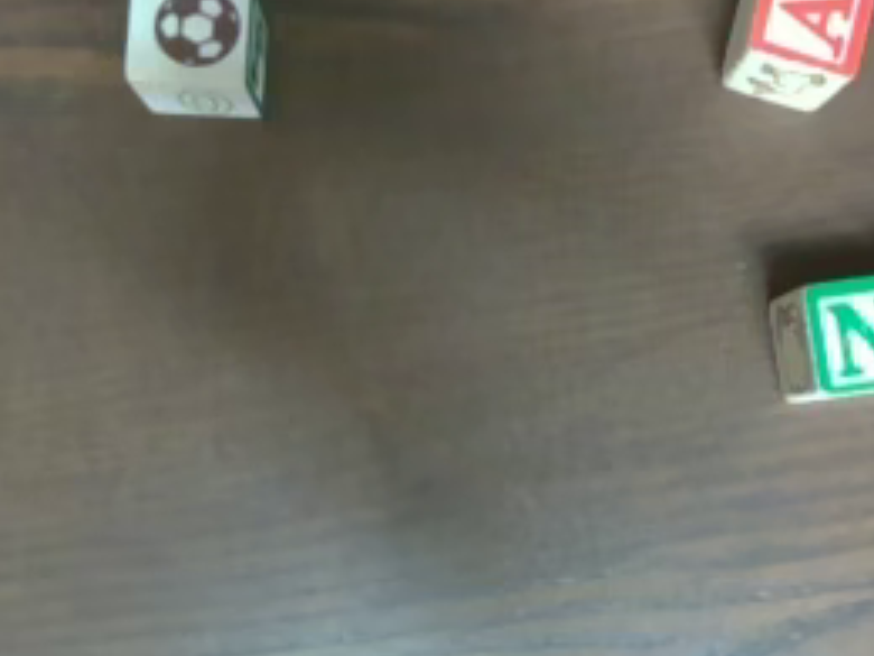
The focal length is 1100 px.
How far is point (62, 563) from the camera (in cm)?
29.0
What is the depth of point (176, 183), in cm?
30.4
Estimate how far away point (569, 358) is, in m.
0.308
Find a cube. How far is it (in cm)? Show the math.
Location: (193, 55)
Opposite edges: (129, 43), (267, 43)
Size in pixels = 267 - 129 = 138 px
True size ≈ 3.4 cm
Depth = focal length × true size / size in pixels = 1100 × 3.4 / 138 = 27.1 cm
